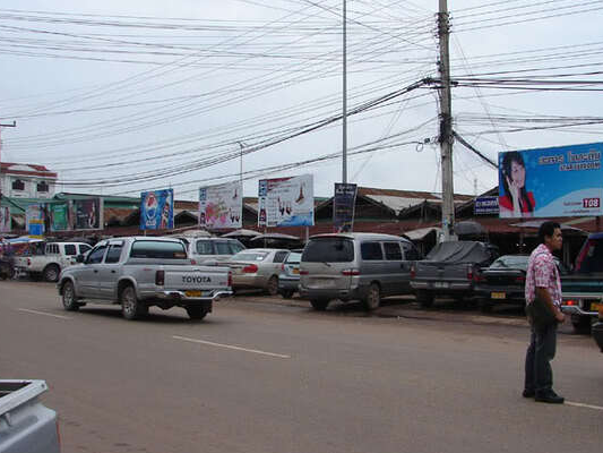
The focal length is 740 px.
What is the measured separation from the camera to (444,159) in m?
22.4

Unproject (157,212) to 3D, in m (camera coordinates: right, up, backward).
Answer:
(-8.92, 0.88, -46.16)

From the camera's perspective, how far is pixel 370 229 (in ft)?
106

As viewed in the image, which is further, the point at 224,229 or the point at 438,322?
the point at 224,229

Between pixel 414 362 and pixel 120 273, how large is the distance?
27.9ft

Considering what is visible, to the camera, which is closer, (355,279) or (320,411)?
(320,411)

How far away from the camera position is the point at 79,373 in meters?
9.83

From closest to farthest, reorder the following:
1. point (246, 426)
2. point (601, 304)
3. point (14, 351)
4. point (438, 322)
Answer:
point (246, 426)
point (601, 304)
point (14, 351)
point (438, 322)

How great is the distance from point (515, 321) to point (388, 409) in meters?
11.1

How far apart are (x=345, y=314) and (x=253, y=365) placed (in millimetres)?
9545

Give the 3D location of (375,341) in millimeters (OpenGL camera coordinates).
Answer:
(1326, -2068, -13261)

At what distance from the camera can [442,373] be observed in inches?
381

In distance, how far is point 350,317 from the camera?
62.1 ft

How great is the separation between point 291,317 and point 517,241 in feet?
50.1

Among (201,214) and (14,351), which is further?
(201,214)

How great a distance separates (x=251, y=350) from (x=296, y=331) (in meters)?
3.11

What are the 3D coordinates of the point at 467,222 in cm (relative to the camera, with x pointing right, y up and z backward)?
(567, 13, -2495)

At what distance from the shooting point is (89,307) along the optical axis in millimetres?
20180

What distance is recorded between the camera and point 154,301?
54.1 feet

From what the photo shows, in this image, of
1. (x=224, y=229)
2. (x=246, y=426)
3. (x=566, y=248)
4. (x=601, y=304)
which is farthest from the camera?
(x=224, y=229)

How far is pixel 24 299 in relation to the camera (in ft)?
75.3

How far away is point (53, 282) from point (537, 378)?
1227 inches

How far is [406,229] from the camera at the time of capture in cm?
3069
